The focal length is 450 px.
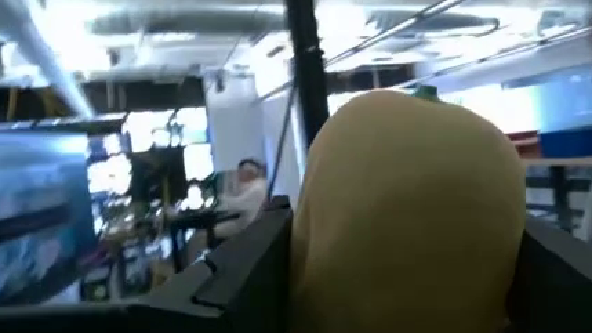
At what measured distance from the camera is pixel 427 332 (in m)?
0.084

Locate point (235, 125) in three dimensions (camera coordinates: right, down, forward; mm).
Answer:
(-663, -472, 5131)

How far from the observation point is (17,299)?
1.056 meters

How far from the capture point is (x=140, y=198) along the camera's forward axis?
3.832 metres

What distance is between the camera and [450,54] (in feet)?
16.528

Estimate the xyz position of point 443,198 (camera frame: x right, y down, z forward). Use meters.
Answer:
(0.027, 0.006, 0.080)

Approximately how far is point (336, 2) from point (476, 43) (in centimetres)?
195.7

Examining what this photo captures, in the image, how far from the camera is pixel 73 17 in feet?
12.656

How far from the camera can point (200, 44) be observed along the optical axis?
4.658 metres

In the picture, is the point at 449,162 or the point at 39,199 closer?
the point at 449,162

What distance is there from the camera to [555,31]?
15.265ft

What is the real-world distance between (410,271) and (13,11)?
10.792 ft

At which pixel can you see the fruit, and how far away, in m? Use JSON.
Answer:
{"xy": [406, 238], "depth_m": 0.081}

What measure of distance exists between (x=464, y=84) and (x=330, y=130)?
543.3cm

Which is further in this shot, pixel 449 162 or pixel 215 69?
pixel 215 69

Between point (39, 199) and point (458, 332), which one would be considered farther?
point (39, 199)

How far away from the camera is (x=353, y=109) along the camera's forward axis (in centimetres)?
8.9

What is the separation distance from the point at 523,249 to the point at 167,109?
207.13 inches
